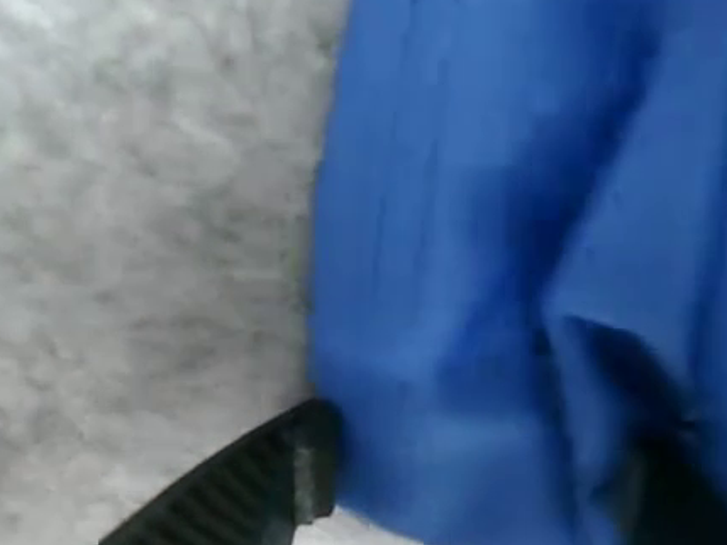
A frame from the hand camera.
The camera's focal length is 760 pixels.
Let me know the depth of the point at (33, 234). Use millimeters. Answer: Around 99mm.
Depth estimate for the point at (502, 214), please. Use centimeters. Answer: 8.7cm or so.
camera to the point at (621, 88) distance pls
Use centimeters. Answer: Estimated at 8.0cm.
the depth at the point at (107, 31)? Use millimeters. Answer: 85mm from the camera.
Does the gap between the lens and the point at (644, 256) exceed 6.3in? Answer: no
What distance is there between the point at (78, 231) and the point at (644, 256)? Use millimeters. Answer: Looks like 69mm.
